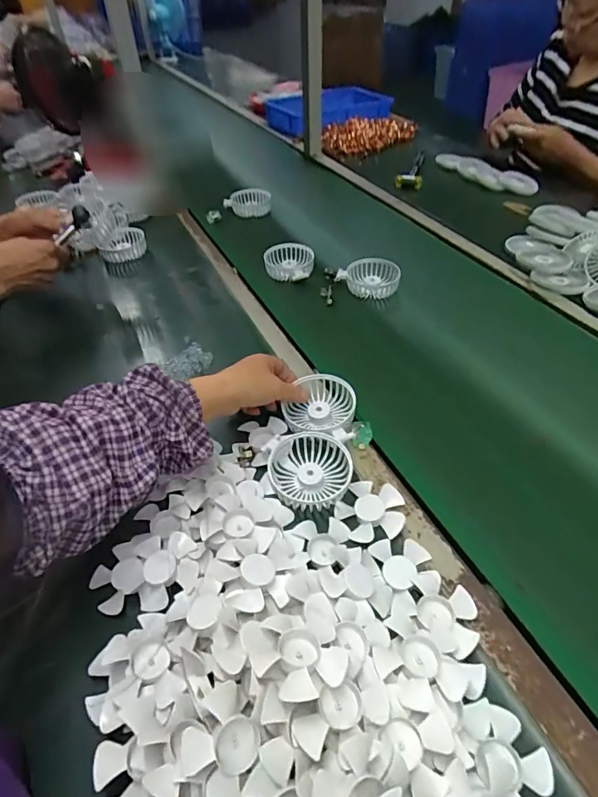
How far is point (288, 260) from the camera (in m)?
0.83
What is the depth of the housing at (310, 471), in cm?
49.8
